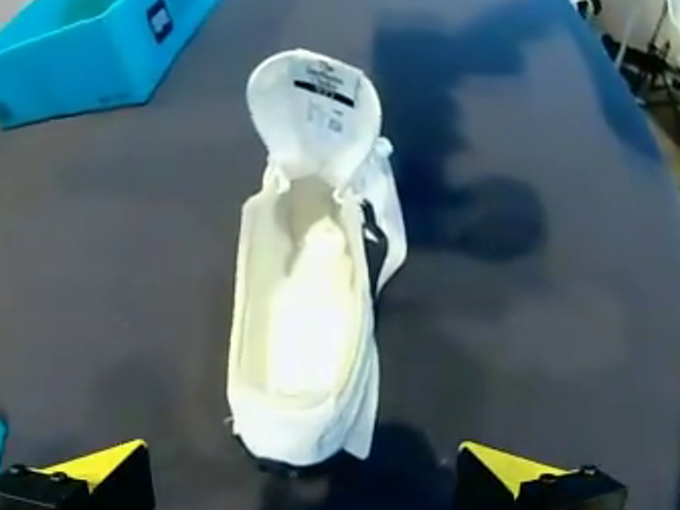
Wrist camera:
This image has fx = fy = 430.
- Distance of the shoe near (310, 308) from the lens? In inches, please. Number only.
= 11.3
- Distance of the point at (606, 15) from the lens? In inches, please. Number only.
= 63.8
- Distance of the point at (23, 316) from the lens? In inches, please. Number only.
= 13.0
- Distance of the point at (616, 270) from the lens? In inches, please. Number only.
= 12.7
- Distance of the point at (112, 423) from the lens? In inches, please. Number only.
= 10.9
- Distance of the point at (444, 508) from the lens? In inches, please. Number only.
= 9.4
